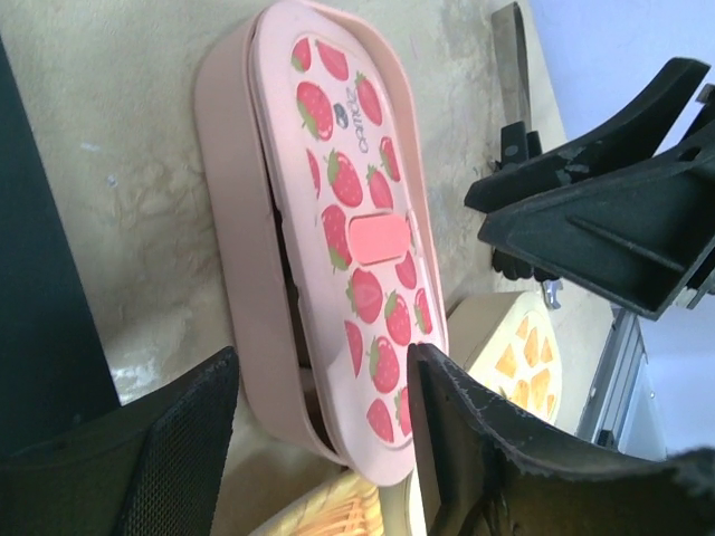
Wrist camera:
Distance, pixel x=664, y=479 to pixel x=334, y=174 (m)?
0.152
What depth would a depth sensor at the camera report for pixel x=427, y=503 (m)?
0.116
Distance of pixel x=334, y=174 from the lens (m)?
0.179
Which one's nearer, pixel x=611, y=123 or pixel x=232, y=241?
pixel x=232, y=241
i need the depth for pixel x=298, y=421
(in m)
0.180
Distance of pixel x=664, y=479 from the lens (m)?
0.039
